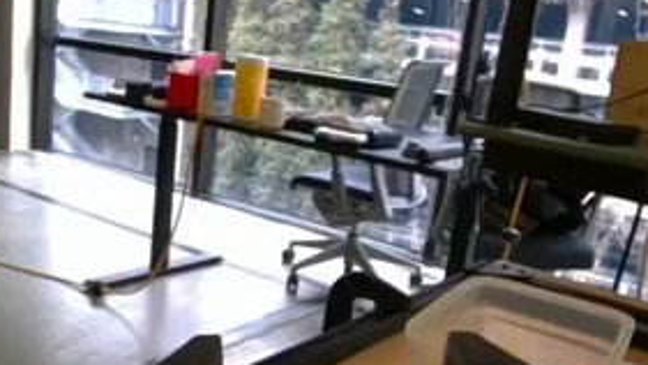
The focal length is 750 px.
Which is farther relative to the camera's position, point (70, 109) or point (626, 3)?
point (70, 109)

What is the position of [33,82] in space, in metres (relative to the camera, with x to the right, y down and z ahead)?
(-1.884, -0.648, 4.766)

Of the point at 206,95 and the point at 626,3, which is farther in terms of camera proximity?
the point at 626,3

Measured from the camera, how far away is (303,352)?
563mm

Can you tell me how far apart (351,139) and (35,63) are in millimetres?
3321

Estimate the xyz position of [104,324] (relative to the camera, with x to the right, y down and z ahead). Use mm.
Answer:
(-771, 497, 2543)

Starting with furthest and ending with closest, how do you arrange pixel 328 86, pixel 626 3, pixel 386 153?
pixel 328 86 → pixel 626 3 → pixel 386 153

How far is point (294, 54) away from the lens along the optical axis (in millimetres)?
3893

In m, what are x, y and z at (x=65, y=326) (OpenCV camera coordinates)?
(-0.894, 0.497, 2.492)

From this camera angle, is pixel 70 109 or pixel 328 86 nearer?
pixel 328 86

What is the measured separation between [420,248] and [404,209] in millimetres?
215

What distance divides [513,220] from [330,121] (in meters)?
0.678

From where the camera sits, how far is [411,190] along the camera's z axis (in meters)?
3.095

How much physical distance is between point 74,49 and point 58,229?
5.174 feet

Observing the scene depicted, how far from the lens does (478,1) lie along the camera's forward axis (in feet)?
11.170

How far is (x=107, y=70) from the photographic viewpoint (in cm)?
451.7

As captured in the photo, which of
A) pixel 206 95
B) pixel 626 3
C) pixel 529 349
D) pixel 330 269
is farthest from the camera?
pixel 330 269

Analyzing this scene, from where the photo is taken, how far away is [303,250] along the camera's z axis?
11.576 ft

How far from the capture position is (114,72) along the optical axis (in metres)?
4.499

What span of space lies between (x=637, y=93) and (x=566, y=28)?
2.141m

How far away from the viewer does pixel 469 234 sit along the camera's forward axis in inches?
73.56

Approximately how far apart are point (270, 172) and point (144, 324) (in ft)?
5.038

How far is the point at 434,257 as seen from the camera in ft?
10.542
